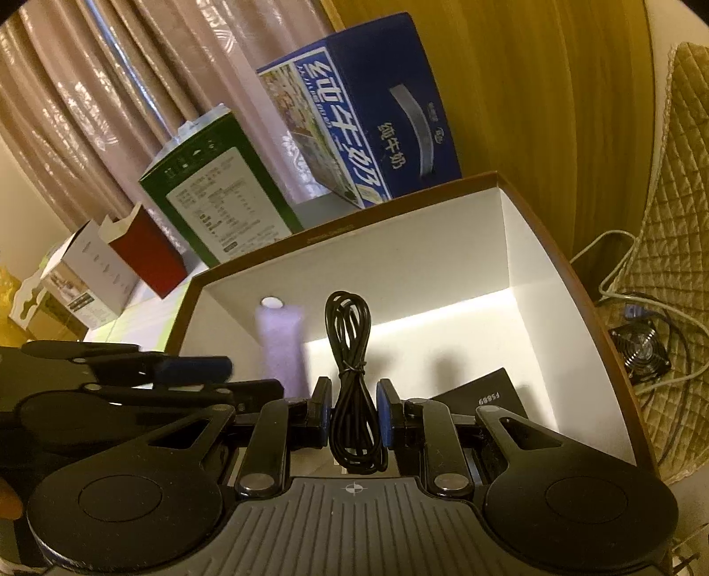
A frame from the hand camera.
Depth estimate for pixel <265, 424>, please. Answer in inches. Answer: About 3.1 inches.
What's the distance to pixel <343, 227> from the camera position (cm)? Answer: About 21.8 centimeters.
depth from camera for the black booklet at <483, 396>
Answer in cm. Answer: About 17.6 centimeters.
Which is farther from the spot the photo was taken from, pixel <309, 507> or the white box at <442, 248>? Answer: The white box at <442, 248>.
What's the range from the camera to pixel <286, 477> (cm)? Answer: About 6.0 centimeters.
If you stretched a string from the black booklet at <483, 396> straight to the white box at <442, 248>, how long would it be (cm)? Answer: About 10.8 centimeters.
